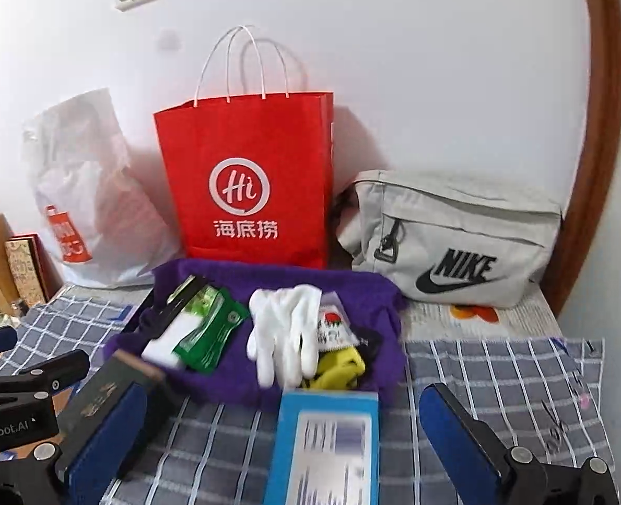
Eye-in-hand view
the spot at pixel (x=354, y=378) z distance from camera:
31.9 cm
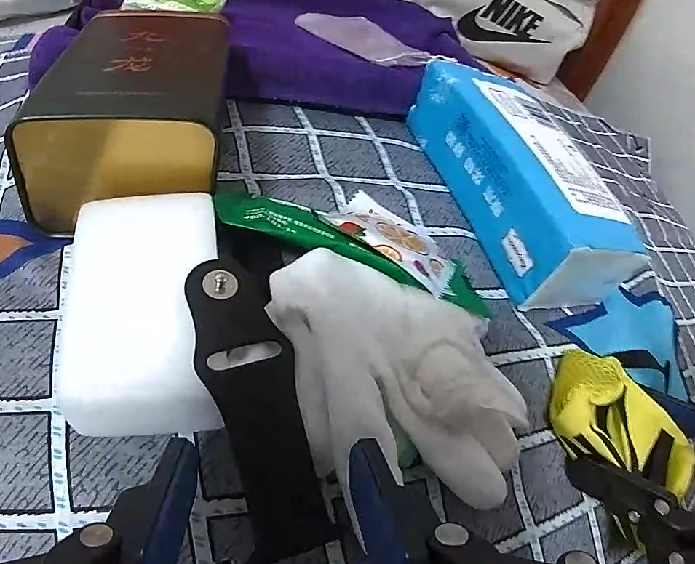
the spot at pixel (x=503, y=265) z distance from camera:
23.1 cm
